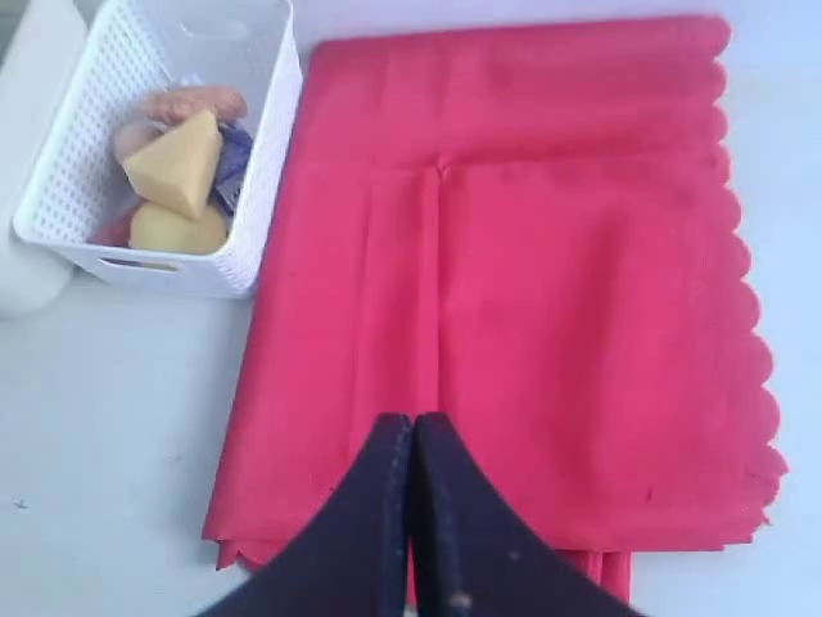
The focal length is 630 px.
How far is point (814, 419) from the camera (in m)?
0.404
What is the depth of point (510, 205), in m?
0.469
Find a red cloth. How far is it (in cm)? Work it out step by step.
Pixel: (514, 257)
Endpoints: (260, 275), (758, 316)
Apparent span = √((758 - 260)² + (316 - 275)²) = 500 px
True span ≈ 34.3 cm
Distance from the camera = focal length · true span / apparent span = 630 · 34.3 / 500 = 43.2 cm
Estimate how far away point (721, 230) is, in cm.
44.9
